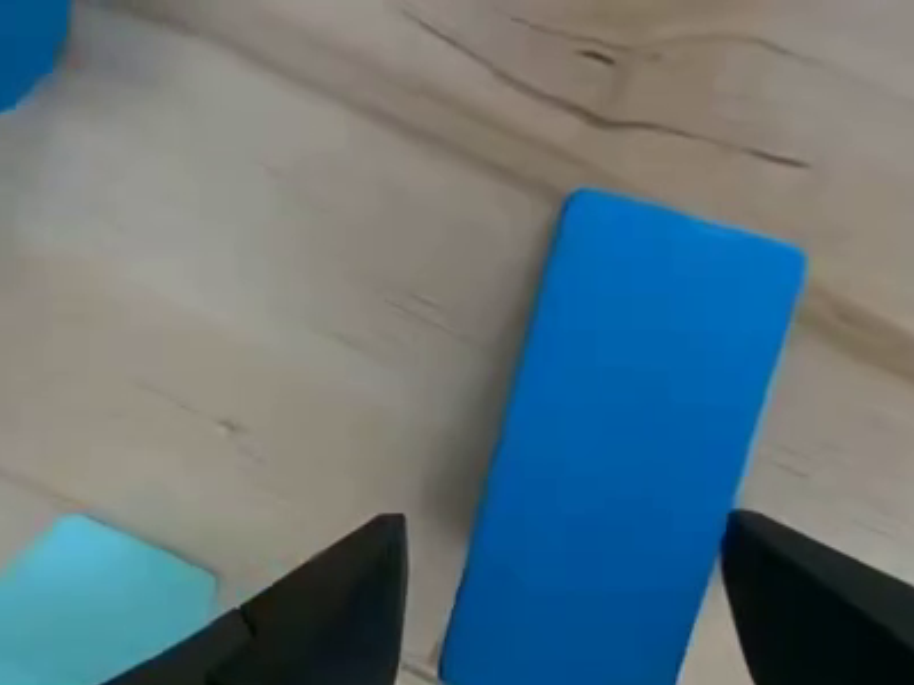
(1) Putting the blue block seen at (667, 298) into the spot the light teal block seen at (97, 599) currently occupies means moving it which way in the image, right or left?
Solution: left
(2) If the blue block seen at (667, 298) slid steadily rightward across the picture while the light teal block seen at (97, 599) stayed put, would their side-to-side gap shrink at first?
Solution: no
